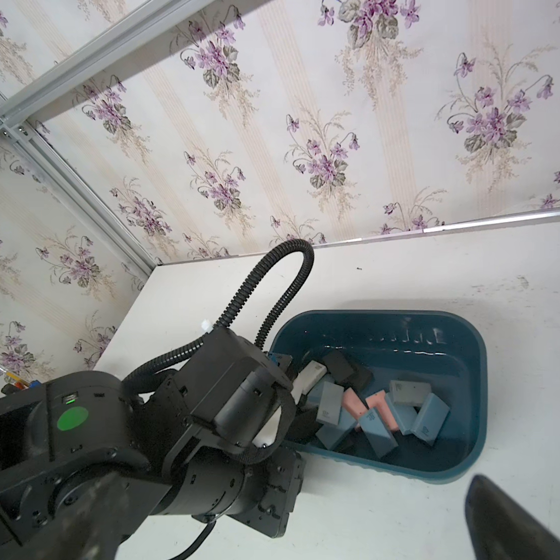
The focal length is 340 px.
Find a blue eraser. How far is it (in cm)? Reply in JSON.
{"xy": [432, 414], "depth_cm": 35.7}
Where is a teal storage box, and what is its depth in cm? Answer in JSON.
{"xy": [412, 345], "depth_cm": 41.4}
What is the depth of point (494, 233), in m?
0.487
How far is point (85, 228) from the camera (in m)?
0.762
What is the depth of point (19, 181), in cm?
65.3
